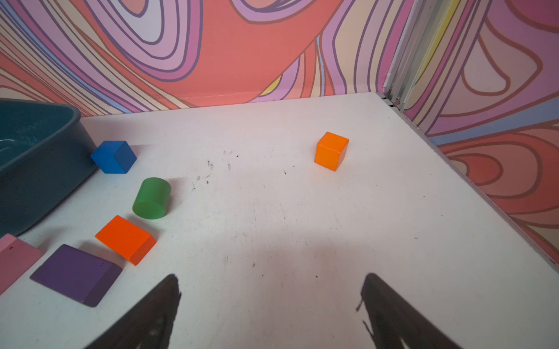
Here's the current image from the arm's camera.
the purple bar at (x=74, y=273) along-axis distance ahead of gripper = 5.0 cm
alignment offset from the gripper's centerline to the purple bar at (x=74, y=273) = Left: 16.7 cm, down: 5.7 cm
